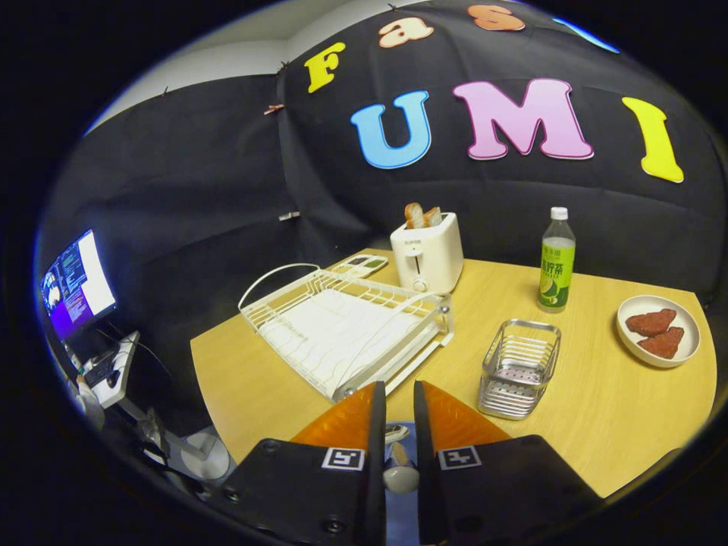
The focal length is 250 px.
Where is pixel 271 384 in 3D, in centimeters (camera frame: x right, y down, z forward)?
(-17.0, 21.5, 37.1)

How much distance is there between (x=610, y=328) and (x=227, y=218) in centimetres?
127.0

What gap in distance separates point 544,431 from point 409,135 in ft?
2.749

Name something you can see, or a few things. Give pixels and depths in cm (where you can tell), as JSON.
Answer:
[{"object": "wooden table", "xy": [594, 409]}, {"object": "monitor", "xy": [78, 284]}, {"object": "small metal basket", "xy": [520, 368], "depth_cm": 25.6}, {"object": "blue plate", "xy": [400, 519]}, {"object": "white plate", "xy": [658, 331]}, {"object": "spoon", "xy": [400, 466]}]

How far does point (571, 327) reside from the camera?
29.3 centimetres

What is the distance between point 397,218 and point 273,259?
62.0 cm

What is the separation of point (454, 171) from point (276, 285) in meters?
0.919

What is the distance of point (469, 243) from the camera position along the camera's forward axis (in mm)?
692

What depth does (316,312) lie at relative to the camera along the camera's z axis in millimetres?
571

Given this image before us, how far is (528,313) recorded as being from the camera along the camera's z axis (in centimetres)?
37.1

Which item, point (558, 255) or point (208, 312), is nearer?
point (558, 255)

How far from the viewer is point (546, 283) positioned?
339 millimetres

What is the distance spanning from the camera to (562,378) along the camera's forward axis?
21.5cm

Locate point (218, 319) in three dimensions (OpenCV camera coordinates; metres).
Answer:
(-0.675, 0.228, 0.973)

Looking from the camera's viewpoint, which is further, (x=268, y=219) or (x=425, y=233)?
(x=268, y=219)

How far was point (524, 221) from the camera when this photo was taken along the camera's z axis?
1.795ft

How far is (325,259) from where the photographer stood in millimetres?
1155

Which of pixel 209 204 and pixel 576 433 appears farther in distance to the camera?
pixel 209 204
